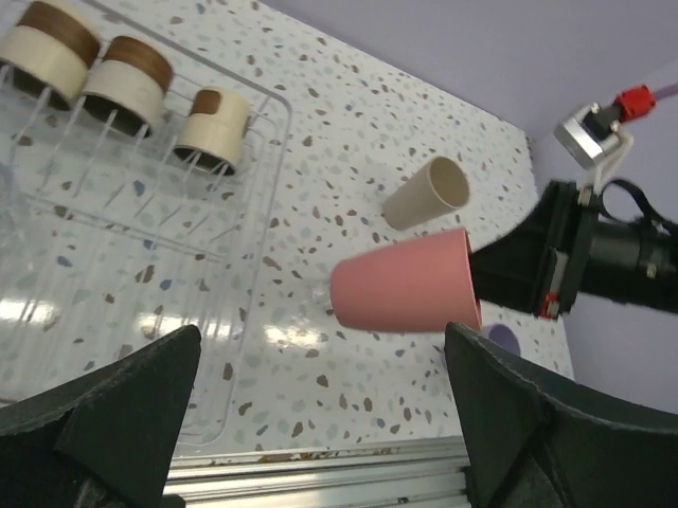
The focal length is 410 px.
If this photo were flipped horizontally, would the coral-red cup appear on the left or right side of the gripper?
left
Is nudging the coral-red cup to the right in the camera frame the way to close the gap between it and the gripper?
no
